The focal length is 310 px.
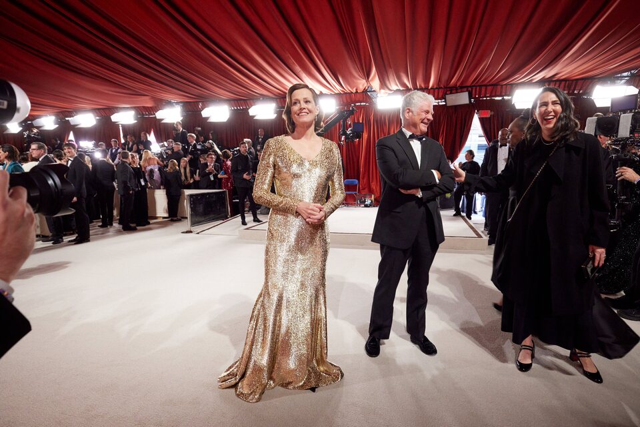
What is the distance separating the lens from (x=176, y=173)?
8211 millimetres

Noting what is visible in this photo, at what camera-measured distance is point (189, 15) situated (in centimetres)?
470

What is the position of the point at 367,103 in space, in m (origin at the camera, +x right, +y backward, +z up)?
(1.55, -10.27, 3.65)

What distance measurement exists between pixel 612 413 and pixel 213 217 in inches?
292

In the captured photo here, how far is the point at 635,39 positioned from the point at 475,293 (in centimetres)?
620

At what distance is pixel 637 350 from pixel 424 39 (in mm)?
5247

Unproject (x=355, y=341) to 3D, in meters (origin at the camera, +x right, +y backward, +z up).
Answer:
(0.27, -2.41, -1.00)

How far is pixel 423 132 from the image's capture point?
205 cm

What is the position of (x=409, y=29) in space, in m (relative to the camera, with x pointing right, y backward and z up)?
(1.48, -5.12, 3.03)

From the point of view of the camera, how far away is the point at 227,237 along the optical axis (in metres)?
6.15

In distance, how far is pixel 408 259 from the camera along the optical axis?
2244mm

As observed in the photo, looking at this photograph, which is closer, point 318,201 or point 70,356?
point 318,201

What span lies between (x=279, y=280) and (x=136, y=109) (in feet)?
41.7

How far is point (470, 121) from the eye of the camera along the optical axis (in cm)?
969

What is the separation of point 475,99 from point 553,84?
1949 millimetres

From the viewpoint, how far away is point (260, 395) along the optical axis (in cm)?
179

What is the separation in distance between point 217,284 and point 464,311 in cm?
266

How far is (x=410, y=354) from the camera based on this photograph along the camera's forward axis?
2.24 meters

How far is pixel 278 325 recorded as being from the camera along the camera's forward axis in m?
1.78

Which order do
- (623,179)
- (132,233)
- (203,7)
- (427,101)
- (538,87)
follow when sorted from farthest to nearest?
1. (538,87)
2. (132,233)
3. (203,7)
4. (623,179)
5. (427,101)

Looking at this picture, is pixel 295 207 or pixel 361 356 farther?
pixel 361 356

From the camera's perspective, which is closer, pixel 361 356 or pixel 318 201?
pixel 318 201

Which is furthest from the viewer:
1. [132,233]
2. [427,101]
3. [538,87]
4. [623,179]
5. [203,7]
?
[538,87]
